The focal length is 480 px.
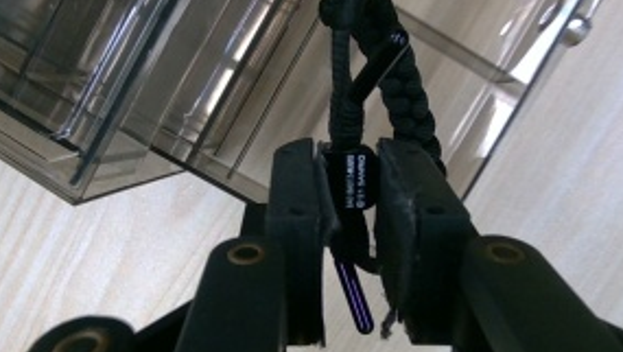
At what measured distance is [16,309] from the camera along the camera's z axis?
0.710ft

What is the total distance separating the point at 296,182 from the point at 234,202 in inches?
4.69

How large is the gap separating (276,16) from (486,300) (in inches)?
6.17

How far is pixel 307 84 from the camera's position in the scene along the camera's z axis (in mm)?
196

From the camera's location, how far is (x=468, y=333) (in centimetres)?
7.5

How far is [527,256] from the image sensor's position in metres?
0.07

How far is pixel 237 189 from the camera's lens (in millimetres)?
202

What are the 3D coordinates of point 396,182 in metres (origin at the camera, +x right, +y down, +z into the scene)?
(0.016, 0.001, 0.090)

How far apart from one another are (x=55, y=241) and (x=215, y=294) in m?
0.18

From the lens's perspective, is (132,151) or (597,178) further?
(597,178)

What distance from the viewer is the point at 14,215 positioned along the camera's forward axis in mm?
211

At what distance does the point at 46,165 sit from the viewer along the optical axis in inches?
3.87

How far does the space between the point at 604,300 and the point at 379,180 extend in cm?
15.4

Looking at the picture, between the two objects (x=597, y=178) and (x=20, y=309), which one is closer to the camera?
(x=597, y=178)

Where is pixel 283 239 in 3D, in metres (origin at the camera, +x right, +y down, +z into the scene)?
(-0.005, 0.010, 0.077)

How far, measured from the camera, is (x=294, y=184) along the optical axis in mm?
88

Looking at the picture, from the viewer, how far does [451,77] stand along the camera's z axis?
0.19 metres

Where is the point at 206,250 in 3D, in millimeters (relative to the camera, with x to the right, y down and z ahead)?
(-45, 32, 207)

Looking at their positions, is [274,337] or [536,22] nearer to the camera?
[274,337]

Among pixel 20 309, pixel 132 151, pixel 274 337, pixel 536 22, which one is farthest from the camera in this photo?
pixel 20 309

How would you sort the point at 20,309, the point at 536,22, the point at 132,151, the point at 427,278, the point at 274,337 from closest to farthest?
the point at 274,337 < the point at 427,278 < the point at 132,151 < the point at 536,22 < the point at 20,309

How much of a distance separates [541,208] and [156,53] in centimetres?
16.6

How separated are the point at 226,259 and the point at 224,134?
13.4 centimetres
